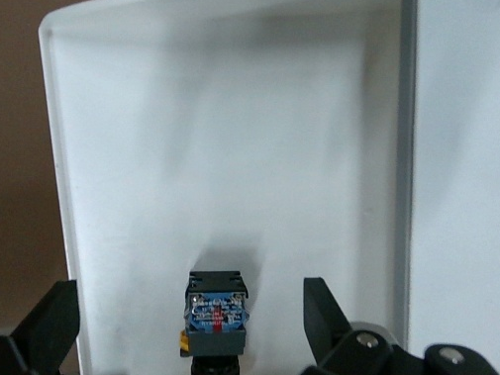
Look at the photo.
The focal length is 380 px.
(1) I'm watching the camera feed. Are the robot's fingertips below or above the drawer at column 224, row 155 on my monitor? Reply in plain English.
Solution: In the frame, the robot's fingertips are below the drawer at column 224, row 155.
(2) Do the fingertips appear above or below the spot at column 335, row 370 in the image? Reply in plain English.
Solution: The fingertips appear above the spot at column 335, row 370 in the image.
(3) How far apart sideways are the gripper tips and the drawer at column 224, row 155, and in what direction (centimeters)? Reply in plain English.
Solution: Lining my fingers up with the drawer at column 224, row 155 takes a sideways move of 1.6 cm right.
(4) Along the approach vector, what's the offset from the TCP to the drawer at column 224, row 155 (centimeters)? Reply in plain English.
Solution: The fingertips would draw level with the drawer at column 224, row 155 after a forward move of 7.8 cm.
